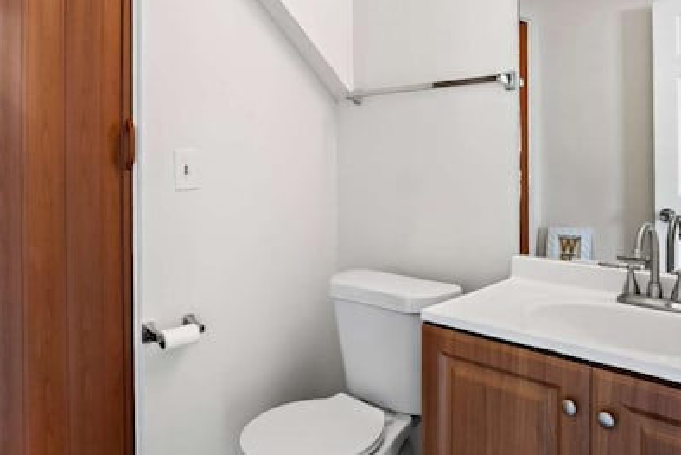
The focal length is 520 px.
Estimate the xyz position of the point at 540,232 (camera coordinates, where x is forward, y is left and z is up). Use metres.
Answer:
(1.62, -0.60, -0.01)

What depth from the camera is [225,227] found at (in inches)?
68.8

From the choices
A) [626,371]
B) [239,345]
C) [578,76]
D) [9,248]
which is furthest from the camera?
[239,345]

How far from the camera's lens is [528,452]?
3.80ft

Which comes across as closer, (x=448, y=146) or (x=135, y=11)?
(x=135, y=11)

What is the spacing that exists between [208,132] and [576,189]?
114 centimetres

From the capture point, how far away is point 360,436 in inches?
60.3

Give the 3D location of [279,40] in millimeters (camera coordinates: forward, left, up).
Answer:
(1835, 224, 680)

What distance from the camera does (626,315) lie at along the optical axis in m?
1.34

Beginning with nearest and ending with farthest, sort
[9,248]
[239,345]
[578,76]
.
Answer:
[9,248] → [578,76] → [239,345]

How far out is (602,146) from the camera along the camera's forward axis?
1.51 meters

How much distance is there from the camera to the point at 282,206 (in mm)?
1929

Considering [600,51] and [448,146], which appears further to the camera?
[448,146]

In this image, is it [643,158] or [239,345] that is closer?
[643,158]

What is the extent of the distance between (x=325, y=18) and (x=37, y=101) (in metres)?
1.04

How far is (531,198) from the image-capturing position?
1.62 m

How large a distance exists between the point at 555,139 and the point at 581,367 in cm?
76

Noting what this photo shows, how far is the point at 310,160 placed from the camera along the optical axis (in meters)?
2.01

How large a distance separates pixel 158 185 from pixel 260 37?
64 centimetres

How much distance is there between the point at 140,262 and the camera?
1544 millimetres

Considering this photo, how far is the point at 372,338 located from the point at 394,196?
525mm

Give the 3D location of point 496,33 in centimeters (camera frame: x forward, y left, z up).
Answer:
(161, -49, 61)

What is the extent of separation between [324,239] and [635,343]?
1.13 metres
